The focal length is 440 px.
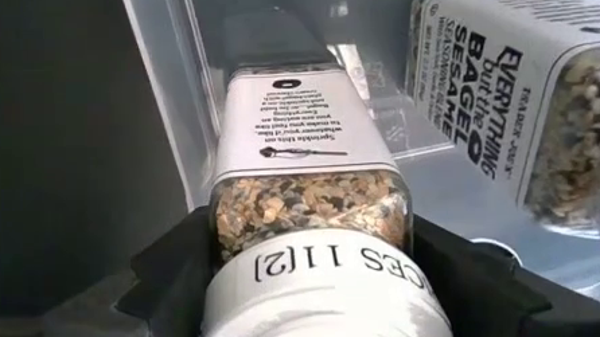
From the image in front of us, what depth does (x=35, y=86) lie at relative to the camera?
0.493ft

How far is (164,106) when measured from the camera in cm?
16.3

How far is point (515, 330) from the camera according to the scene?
2.57 inches

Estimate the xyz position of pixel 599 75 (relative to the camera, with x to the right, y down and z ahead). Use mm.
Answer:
(59, -18, 90)

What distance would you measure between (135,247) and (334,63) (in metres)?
0.12

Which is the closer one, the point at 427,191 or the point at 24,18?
the point at 24,18

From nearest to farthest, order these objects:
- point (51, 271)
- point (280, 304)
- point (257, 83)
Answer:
point (280, 304)
point (257, 83)
point (51, 271)

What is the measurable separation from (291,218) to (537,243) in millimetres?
197

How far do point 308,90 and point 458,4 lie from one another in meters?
0.05

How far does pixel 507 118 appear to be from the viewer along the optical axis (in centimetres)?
11.3

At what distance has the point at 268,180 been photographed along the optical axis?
87mm

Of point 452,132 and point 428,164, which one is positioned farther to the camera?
point 428,164

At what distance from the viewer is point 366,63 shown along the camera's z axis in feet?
0.55

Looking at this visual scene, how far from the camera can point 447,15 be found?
13.5cm

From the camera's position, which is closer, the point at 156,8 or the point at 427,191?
the point at 156,8

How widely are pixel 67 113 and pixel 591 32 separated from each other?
16.3cm

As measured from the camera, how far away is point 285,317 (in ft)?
0.22

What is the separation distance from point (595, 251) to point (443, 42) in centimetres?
17.3

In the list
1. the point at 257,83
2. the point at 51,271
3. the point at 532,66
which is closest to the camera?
the point at 532,66

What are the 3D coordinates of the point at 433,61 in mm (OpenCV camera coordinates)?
(44, -36, 147)

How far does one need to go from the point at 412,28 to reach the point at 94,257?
16.4 cm

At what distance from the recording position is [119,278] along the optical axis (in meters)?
0.07

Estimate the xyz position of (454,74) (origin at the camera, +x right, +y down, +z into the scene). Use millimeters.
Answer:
(46, -29, 135)
